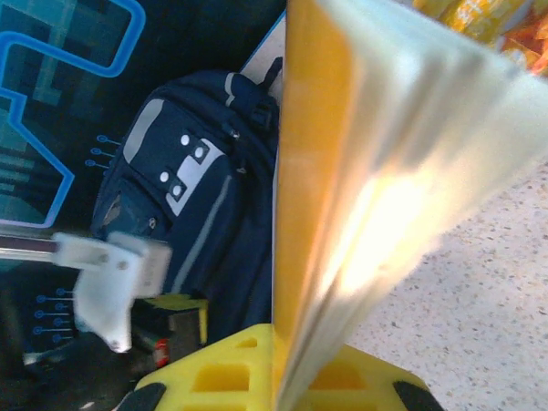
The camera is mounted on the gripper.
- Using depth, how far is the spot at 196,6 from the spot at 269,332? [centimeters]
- Looks like 50.4 centimeters.
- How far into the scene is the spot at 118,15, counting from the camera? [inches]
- About 18.4 inches.
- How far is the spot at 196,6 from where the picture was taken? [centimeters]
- 47.8 centimeters.
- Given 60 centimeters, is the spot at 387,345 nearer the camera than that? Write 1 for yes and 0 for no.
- 1
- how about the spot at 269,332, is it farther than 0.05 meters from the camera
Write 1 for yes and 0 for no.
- 1
